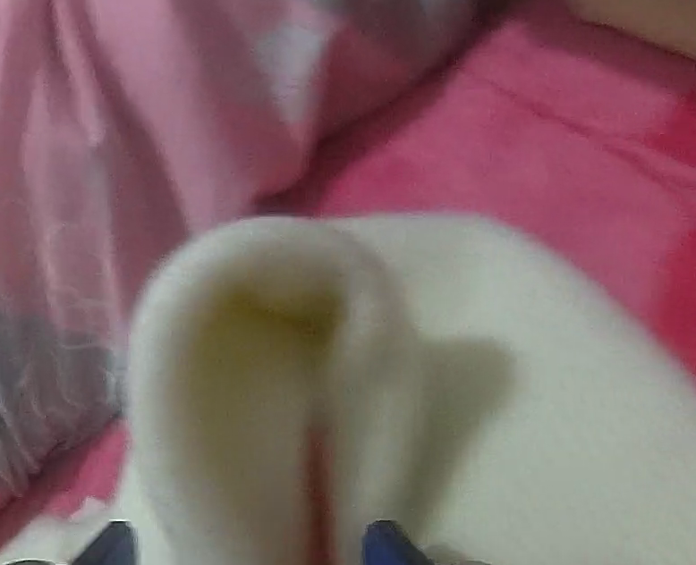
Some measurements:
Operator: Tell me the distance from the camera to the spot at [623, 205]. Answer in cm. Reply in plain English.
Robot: Relative to the camera, the spot at [623, 205] sits at a depth of 19.1 cm.
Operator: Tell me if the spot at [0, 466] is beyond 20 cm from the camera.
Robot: Yes
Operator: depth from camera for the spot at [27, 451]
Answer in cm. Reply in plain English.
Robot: The z-distance from the camera to the spot at [27, 451] is 31.4 cm.
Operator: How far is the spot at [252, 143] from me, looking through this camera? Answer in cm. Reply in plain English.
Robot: The distance between the lens and the spot at [252, 143] is 28.8 cm.
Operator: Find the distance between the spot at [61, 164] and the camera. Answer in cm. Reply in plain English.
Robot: The z-distance from the camera to the spot at [61, 164] is 27.2 cm.
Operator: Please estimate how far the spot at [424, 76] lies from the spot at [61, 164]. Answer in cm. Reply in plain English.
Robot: As the crow flies, the spot at [424, 76] to the spot at [61, 164] is 16.9 cm.
